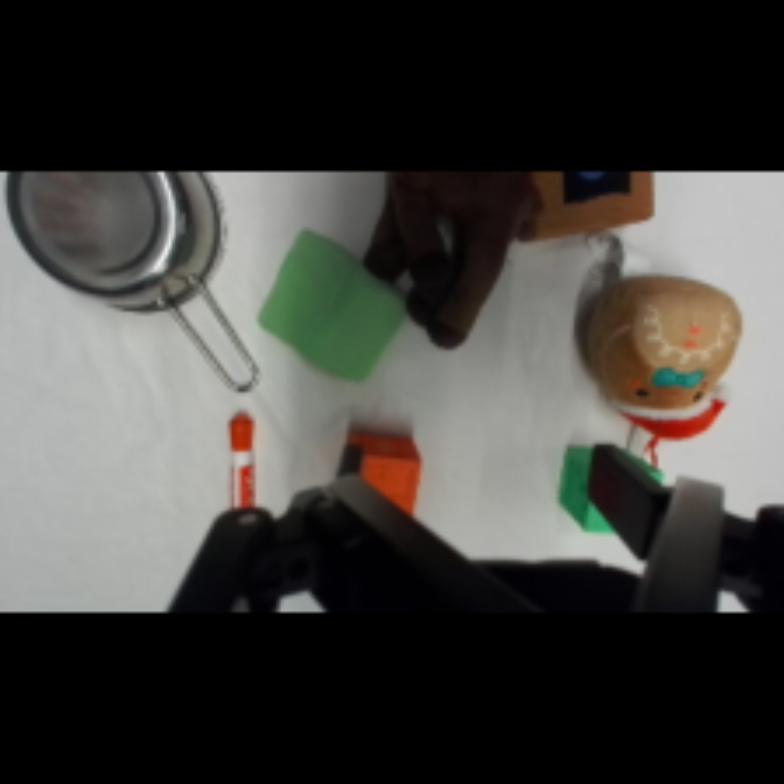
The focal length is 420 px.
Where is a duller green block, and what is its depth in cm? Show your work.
Position in the image: (323, 302)
Edges: (279, 276), (387, 341)
Apparent size = √((387 − 279)² + (341 − 276)²) = 126 px
Actual size ≈ 9.5 cm
Depth = focal length × actual size / apparent size = 420 × 9.5 / 126 = 31.7 cm
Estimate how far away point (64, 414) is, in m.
0.34
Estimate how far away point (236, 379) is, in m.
0.34
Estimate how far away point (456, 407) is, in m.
0.37
